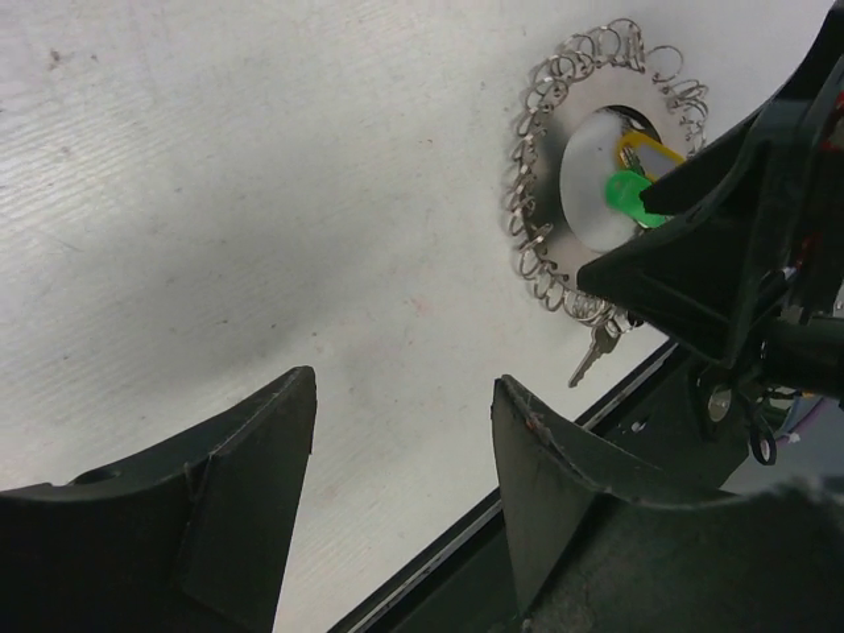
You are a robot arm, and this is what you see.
Of the gripper's left or right sides in the wrist camera view, which one lacks the silver key @ [604, 342]?
Answer:
left
Does hugging the left side of the frame give more or less clearance from the green tag @ [625, 183] than hugging the right side?
Answer:
more
